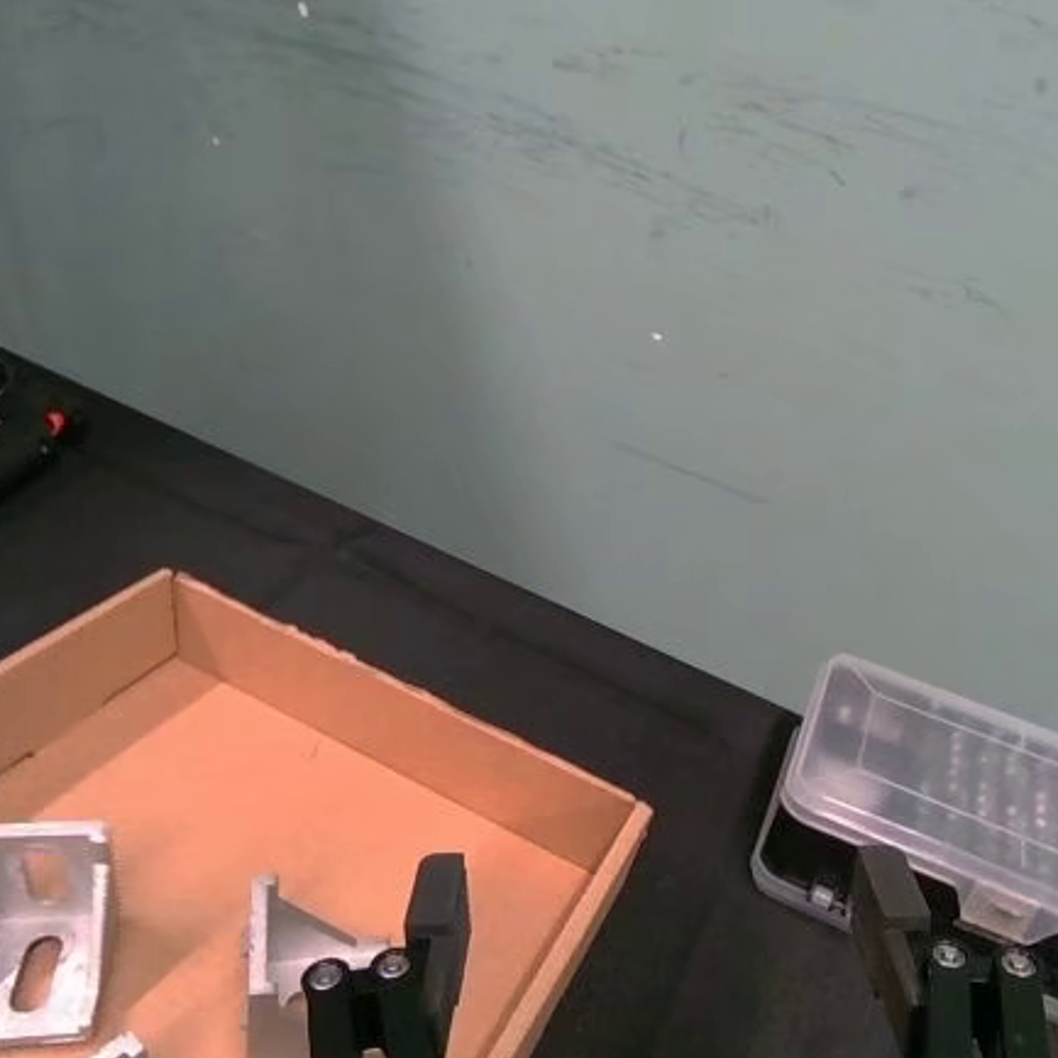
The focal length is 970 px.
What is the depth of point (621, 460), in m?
0.723
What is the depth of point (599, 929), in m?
0.315
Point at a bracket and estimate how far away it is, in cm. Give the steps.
Pixel: (57, 927)
Edges: (24, 824), (24, 1042)
Size in the image = 1042 - 824 = 218 px
Physical size ≈ 5.7 cm
Depth = focal length × physical size / size in the image = 970 × 5.7 / 218 = 25.4 cm
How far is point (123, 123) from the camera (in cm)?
80.5
